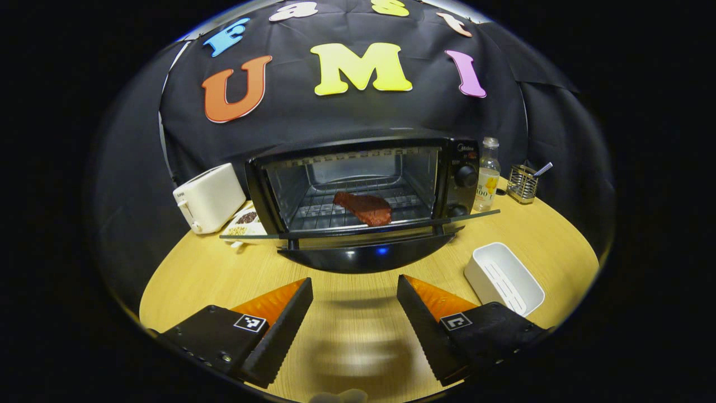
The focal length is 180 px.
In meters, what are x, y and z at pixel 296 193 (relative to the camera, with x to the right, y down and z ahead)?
(-0.119, -0.025, 0.344)

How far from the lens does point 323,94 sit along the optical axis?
0.456m

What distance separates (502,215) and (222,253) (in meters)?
0.642

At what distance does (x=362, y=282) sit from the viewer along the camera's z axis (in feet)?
0.764

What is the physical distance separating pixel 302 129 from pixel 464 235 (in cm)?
54.3

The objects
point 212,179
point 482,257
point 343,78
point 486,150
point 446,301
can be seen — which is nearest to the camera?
point 446,301

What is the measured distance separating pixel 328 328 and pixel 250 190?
0.765 ft

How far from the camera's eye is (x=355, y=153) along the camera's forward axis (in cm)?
20.8

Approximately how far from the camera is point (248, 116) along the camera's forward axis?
1.465ft

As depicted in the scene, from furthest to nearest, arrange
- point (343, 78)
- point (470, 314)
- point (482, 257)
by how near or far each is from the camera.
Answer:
1. point (343, 78)
2. point (482, 257)
3. point (470, 314)

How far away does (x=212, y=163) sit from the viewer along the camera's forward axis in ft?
1.579

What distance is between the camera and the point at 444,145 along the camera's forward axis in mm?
202

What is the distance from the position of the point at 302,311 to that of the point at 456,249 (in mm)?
261

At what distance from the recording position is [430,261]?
25.0 cm

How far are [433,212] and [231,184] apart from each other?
1.782 ft

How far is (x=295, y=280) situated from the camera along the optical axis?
0.243 m

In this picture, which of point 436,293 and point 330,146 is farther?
point 330,146

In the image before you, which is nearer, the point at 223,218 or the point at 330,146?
the point at 330,146

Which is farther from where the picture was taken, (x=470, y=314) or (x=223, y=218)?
(x=223, y=218)

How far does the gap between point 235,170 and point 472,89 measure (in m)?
0.974

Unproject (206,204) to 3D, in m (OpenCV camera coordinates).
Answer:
(-0.372, -0.001, 0.328)

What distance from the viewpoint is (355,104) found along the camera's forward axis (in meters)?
0.484

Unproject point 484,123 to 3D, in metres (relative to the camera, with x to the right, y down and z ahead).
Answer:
(0.541, -0.386, 0.529)
